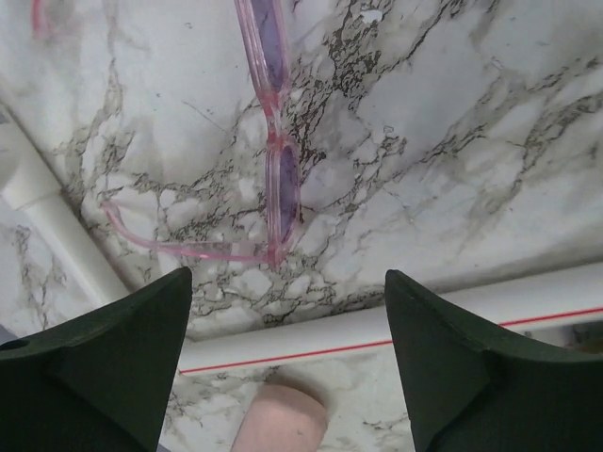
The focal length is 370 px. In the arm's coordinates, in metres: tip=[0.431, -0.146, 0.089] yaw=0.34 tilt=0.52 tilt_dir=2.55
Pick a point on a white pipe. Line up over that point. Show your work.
White pipe: at (563, 297)
Spot straight below the gripper: (333, 210)
Gap right in the image ≈ 0.114 m
Gap up in the image ≈ -0.017 m
Image right, in the arm's axes = (cos(yaw), sin(yaw)) = (cos(0.34), sin(0.34)) = (0.943, 0.333)
Image up, in the arm's axes = (-sin(yaw), cos(yaw)) = (-0.333, 0.943)
Move = gap right × image right + gap up × image up = 0.114 × (0.943, 0.333) + (-0.017) × (-0.333, 0.943) = (0.113, 0.022) m
Target = tip + move = (0.431, -0.146) + (0.113, 0.022) = (0.544, -0.124) m
Length of the move = √(0.113² + 0.022²) = 0.115 m
Lined up before moving (within 0.02 m)? 0.115 ≥ 0.02, so no
